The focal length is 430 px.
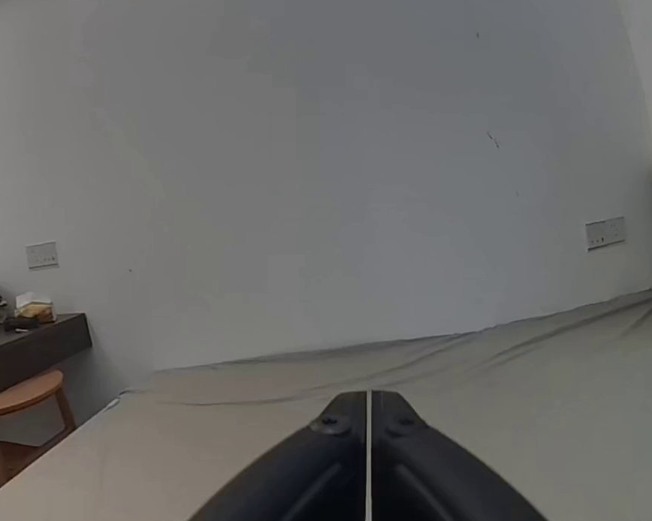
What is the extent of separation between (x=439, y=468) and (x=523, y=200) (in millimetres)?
1460

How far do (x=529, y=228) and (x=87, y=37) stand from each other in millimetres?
1885

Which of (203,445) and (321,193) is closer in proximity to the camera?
(203,445)

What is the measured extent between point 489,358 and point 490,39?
108.9 centimetres

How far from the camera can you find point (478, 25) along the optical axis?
4.258 ft

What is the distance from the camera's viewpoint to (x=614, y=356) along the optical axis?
0.931 m

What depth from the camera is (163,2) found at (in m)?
1.392

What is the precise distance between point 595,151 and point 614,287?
52.0cm

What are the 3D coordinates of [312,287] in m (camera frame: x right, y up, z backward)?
(-0.045, -0.094, -1.458)

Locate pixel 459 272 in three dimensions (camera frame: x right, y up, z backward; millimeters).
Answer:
(451, -45, -1405)

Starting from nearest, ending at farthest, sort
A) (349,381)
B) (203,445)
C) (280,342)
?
(203,445) < (349,381) < (280,342)

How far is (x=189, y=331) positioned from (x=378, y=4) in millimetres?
1368

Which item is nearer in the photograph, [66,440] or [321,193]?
[66,440]

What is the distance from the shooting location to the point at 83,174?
1495mm

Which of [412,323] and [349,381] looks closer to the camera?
[349,381]

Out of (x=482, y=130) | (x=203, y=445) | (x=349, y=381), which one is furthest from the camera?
(x=482, y=130)

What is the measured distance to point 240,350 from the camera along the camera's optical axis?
1.509 metres

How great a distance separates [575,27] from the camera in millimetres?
1257

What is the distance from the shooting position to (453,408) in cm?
92.2

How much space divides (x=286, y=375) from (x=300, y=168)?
67.9 centimetres

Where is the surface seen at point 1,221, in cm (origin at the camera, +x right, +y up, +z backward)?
(-144.0, 12.3, -155.3)

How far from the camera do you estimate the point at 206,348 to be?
152.2cm

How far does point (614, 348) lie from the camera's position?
968mm
